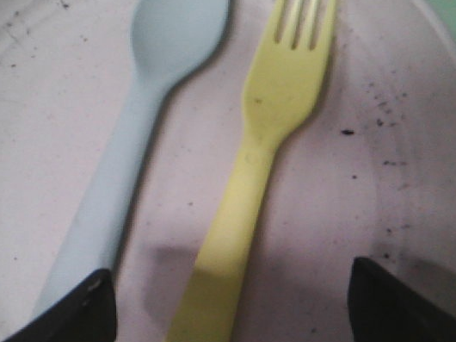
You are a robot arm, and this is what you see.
Determine whether the gripper is lined up with the yellow fork to a tolerance of 1.2in. Return a boolean.
False
left shift needed to align gripper with the pale blue spoon? Return a boolean.
True
Would the gripper still be short of the pale blue spoon after advancing 1in in the direction it points? Return a boolean.
True
How far forward, along the gripper's axis, is the yellow fork from the tips of the jaws?
1.8in.
